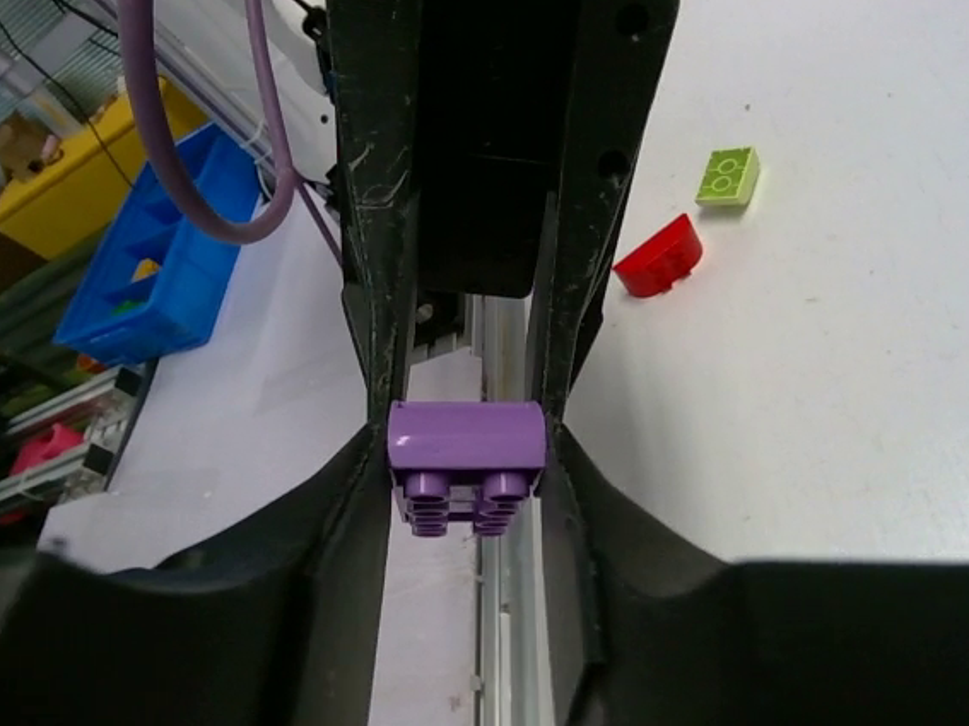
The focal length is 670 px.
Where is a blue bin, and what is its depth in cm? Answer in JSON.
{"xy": [122, 320], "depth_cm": 76.6}
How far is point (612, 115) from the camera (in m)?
0.16
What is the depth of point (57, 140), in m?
3.47
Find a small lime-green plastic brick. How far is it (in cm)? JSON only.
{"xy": [730, 178], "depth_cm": 47.5}
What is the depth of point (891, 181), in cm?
42.7
